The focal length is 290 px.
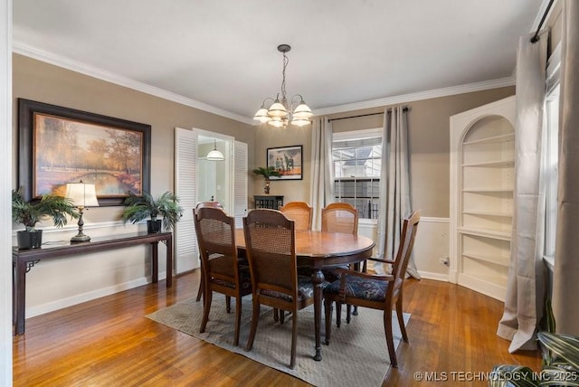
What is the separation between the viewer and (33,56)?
284 cm

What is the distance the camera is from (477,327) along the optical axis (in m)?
2.61

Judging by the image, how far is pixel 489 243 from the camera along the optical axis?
141 inches

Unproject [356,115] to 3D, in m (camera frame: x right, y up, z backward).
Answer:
(1.07, 1.24, -4.61)

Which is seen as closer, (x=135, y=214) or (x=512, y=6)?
(x=512, y=6)

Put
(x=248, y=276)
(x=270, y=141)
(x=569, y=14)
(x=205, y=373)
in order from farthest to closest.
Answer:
(x=270, y=141) > (x=248, y=276) > (x=205, y=373) > (x=569, y=14)

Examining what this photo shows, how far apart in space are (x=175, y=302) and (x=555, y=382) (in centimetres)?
318

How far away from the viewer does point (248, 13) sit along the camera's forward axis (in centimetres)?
228

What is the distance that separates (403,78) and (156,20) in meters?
2.78

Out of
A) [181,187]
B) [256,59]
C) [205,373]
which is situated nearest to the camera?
[205,373]

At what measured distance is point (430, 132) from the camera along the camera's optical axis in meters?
4.08

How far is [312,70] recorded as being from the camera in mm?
3330

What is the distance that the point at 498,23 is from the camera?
2.42m

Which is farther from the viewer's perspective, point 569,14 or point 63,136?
point 63,136

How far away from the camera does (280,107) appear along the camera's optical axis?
8.49 ft

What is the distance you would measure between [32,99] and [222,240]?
2.42 metres

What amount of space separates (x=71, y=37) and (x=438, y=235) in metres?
4.71

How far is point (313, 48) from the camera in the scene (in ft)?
9.25

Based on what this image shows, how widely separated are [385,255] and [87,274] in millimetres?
3750

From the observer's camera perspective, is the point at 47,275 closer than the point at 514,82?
Yes

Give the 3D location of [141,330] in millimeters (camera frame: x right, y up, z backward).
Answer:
(-1288, -1194, -2539)

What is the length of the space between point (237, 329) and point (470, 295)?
2.76 meters

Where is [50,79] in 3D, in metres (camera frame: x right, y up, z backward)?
(-2.44, 1.17, -2.97)
